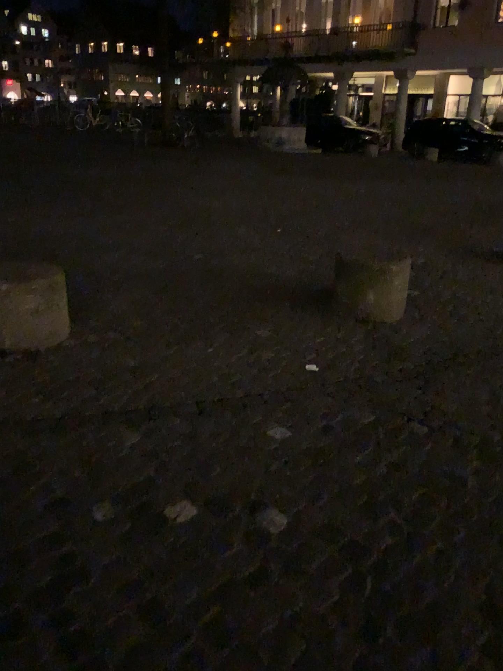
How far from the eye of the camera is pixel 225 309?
3727mm

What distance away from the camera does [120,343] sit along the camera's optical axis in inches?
126

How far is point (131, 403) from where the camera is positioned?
2590 millimetres

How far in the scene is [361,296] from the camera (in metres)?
3.56

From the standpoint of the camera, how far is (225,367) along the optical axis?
2963 millimetres

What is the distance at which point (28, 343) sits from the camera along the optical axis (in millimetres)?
3064

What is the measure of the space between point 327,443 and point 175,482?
66 cm

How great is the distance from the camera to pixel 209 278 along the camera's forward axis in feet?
14.2

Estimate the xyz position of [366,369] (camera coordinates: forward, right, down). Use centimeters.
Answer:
(300, 63, 22)

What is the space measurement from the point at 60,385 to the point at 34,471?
0.72 m

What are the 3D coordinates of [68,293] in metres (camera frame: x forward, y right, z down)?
(3.94, -1.29, -0.25)

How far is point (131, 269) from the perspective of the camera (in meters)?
4.48

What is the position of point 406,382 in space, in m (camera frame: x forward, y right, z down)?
(2.87, 0.80, 0.28)

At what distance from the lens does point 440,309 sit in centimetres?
385

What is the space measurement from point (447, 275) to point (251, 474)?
3114 millimetres

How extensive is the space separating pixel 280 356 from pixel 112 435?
110 centimetres

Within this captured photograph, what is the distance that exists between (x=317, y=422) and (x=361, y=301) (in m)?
1.33
